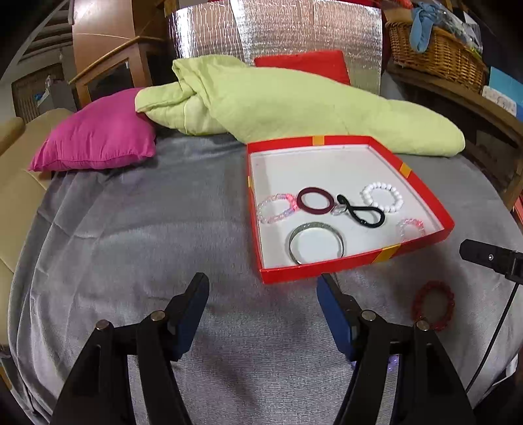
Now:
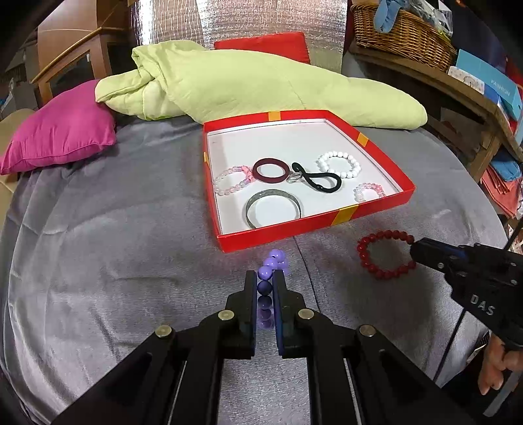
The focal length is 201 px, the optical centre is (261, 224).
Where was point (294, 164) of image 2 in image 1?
[339, 196]
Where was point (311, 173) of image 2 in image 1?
[355, 206]
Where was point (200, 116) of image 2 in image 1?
[244, 136]
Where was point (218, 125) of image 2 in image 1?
[262, 147]
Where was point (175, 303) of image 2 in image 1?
[209, 330]
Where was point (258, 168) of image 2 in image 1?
[303, 197]
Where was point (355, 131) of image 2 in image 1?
[398, 161]
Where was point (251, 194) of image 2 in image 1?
[295, 225]
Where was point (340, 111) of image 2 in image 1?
[382, 138]
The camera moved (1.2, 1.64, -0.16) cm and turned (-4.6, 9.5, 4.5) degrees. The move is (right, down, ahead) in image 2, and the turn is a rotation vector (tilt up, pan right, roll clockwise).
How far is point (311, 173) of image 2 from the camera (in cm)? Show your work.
Same point in image 1: (355, 206)
Lens distortion: too large to triangulate
Depth ≈ 26.6 cm
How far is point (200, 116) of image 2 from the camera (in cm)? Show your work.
Same point in image 1: (244, 136)
Lens distortion: too large to triangulate
Depth ≈ 35.2 cm
